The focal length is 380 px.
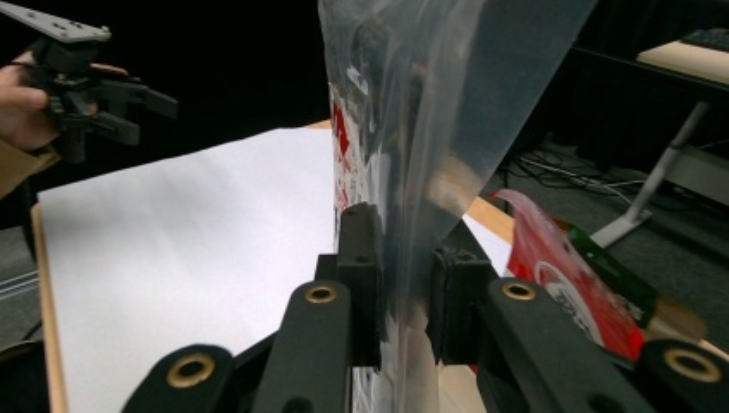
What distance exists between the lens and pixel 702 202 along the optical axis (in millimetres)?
1739

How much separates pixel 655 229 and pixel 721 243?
241 millimetres

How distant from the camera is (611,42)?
5.545ft

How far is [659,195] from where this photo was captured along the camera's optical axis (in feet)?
5.89

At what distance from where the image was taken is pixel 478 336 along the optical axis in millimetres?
80

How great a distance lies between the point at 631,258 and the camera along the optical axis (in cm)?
145.7

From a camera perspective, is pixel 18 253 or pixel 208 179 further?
pixel 18 253

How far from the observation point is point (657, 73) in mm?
936

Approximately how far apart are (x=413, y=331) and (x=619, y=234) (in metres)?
1.77

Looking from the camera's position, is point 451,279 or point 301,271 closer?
point 451,279

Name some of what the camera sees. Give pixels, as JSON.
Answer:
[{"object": "red packet", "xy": [557, 265]}]

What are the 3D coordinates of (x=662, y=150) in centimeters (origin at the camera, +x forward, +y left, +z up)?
(173.0, -139.4, 26.1)

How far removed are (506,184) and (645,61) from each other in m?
0.88

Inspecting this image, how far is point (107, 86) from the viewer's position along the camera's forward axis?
0.43 m

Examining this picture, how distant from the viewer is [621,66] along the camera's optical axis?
977 mm

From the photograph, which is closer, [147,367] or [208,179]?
[147,367]

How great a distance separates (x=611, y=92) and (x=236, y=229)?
1.94 metres

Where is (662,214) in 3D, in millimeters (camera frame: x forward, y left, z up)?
(1687, -1360, -35)
